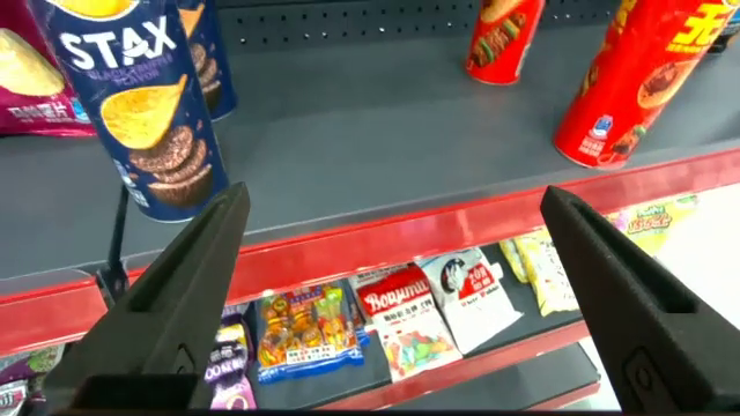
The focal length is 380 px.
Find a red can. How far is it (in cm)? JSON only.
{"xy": [510, 16], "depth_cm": 38.1}
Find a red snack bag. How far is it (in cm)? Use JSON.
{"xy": [397, 299], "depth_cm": 64.4}
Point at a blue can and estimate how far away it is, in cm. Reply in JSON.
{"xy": [204, 56], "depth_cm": 30.4}
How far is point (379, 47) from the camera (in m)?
0.480
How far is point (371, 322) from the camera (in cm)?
64.1
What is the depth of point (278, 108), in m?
0.369
